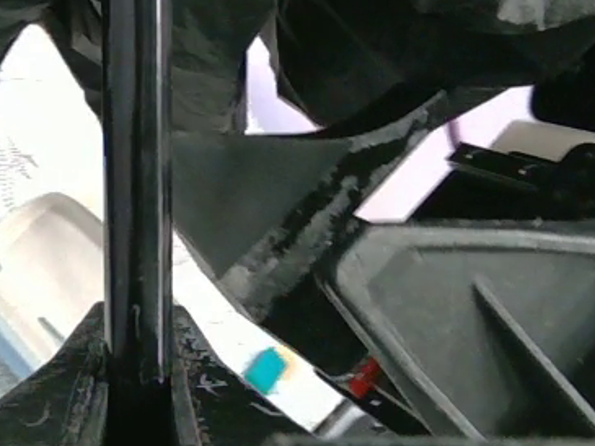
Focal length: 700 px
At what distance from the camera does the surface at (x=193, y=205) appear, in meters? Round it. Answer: 0.19
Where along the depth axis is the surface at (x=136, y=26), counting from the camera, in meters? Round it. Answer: 0.09
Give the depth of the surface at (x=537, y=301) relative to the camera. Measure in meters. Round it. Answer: 0.16
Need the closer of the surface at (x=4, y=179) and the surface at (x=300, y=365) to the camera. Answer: surface at (x=4, y=179)
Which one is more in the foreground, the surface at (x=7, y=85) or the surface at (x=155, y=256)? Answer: surface at (x=155, y=256)
